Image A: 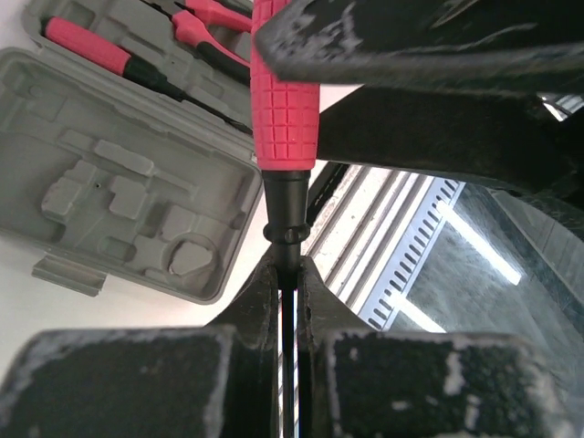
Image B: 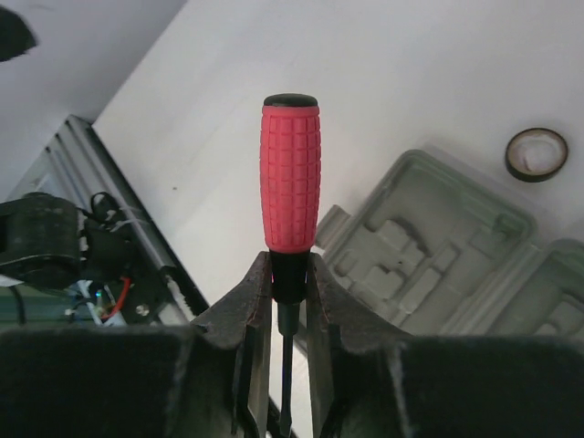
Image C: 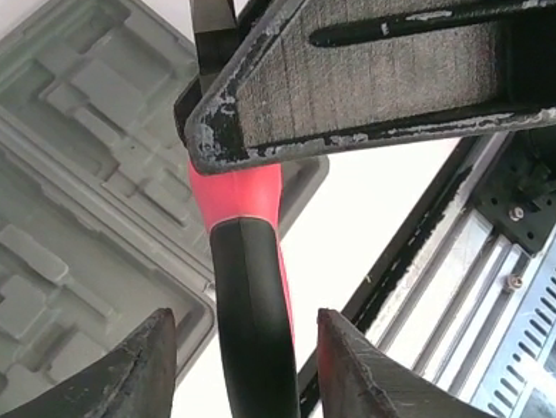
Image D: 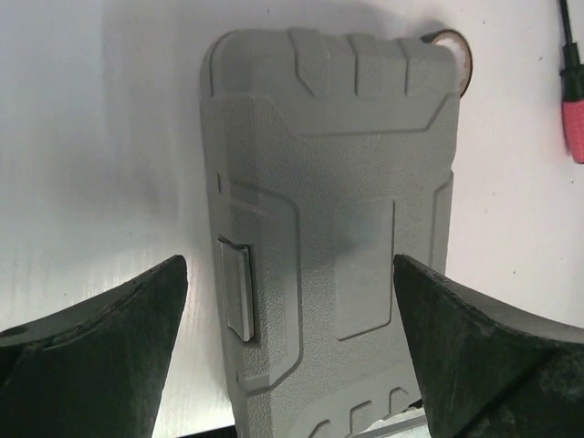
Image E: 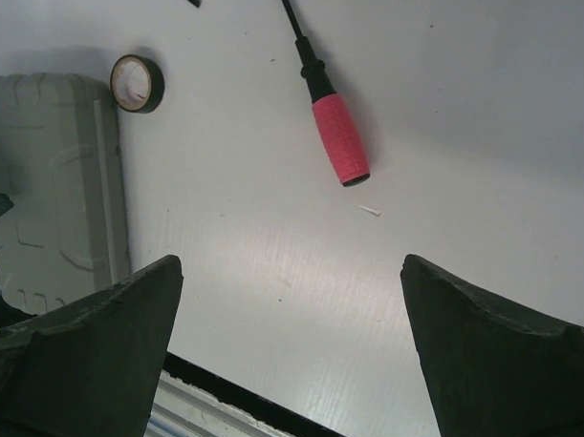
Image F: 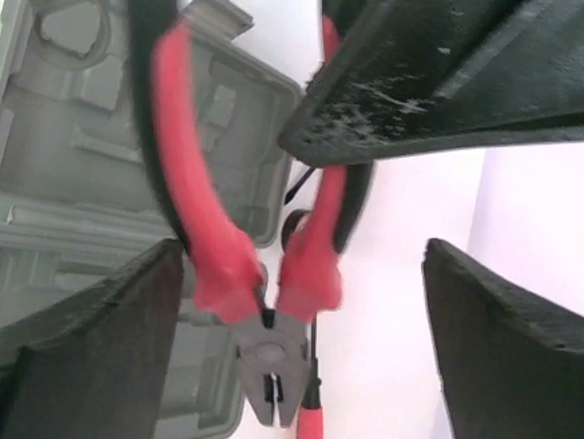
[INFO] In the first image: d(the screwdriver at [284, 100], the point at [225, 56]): 8.5 inches
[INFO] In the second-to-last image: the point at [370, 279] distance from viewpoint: 10.0 inches
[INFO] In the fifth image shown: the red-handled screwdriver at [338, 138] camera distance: 8.8 inches
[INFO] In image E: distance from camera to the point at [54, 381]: 2.7 inches
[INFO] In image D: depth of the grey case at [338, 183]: 5.7 inches
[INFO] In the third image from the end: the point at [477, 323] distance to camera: 3.2 inches
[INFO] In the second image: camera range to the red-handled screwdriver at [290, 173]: 4.6 inches
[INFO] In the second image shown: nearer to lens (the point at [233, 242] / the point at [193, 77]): the point at [233, 242]
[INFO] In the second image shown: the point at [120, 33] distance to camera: 22.8 inches
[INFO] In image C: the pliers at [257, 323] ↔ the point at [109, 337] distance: 8.0 inches
